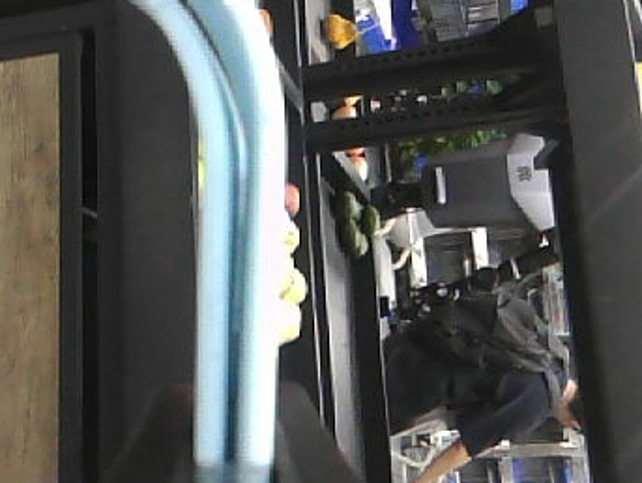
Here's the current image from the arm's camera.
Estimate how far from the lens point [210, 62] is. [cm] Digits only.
11
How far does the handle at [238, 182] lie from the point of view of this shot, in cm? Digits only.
10
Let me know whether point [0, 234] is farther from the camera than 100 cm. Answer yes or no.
Yes.
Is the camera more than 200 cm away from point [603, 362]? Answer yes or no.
No.
